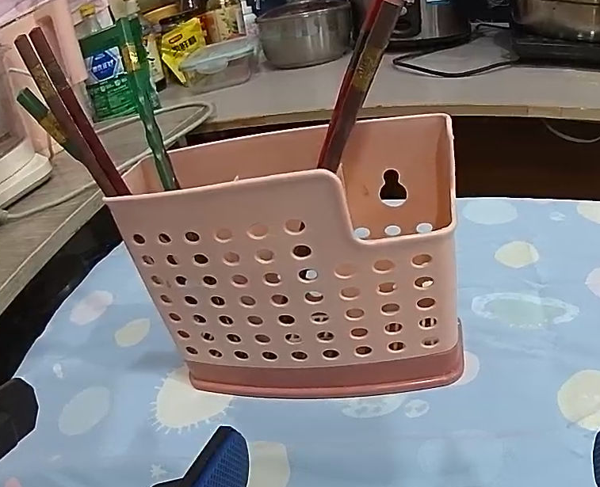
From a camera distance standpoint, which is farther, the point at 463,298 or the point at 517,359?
the point at 463,298

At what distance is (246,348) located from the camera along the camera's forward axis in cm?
28.9

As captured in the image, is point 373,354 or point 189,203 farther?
point 373,354

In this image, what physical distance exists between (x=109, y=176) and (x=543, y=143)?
627mm

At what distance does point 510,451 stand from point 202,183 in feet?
0.78

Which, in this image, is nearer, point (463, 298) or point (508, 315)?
point (508, 315)

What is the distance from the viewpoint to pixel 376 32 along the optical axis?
18.1 centimetres

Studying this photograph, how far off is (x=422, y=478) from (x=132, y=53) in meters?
0.29

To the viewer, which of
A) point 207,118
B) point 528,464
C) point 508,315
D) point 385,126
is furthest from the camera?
point 207,118

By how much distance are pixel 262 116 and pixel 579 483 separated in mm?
611

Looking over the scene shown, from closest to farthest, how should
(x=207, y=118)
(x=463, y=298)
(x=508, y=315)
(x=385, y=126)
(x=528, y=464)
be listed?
(x=528, y=464), (x=385, y=126), (x=508, y=315), (x=463, y=298), (x=207, y=118)

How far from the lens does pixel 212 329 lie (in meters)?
0.29

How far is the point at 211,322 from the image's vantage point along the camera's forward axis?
28.5cm

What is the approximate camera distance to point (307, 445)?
0.859ft

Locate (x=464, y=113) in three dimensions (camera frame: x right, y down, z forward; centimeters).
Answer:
(20.2, -17.1, 59.2)

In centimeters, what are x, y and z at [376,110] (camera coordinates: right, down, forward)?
(9.4, -17.7, 62.9)

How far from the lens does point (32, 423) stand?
0.14 meters

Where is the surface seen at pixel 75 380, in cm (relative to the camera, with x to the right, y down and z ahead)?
(-18.9, 10.2, 36.2)

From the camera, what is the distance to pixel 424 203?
0.28 m

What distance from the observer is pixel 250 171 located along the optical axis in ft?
0.95

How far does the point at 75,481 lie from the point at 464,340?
280 millimetres

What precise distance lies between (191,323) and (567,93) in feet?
1.89

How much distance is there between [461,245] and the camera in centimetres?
38.7
